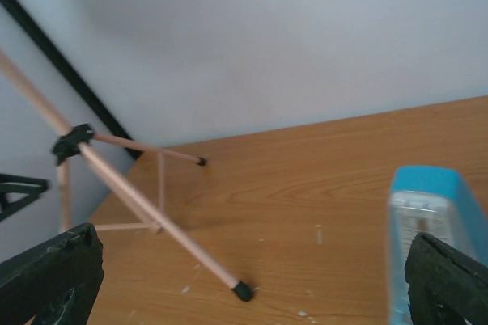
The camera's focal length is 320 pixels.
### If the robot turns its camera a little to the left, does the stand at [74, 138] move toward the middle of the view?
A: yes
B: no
A

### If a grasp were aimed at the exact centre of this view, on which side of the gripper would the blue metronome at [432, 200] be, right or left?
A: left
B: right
B

